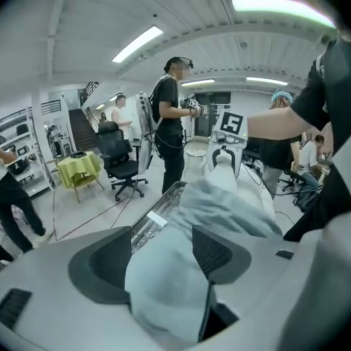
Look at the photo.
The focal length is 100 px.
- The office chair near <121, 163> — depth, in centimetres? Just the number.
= 162.3
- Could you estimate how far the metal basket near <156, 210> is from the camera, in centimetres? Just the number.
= 50.5
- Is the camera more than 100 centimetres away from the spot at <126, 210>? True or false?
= True
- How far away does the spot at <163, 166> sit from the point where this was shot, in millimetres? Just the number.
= 2584
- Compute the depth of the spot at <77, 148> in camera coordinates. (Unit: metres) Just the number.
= 3.424
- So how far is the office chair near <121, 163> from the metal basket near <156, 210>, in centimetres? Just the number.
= 144.3
